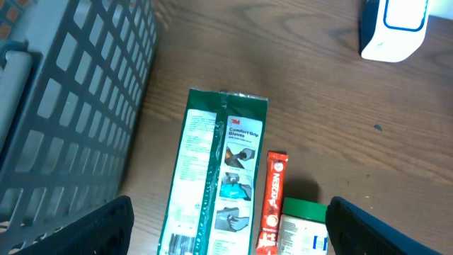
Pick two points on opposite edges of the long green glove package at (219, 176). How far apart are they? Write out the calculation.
Actual size ≈ 12.9 cm
Edges: (174, 171), (255, 180)
Size in the image = √((255 − 174)² + (180 − 171)²) = 81 px
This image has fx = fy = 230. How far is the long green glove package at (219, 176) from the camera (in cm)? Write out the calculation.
Depth = focal length × actual size / size in the image = 230 × 12.9 / 81 = 36.6 cm
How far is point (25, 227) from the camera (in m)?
0.153
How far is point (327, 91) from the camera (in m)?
0.423
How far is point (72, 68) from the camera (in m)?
0.168
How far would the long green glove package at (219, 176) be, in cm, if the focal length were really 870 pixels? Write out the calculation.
Depth = focal length × actual size / size in the image = 870 × 12.9 / 81 = 138.6 cm
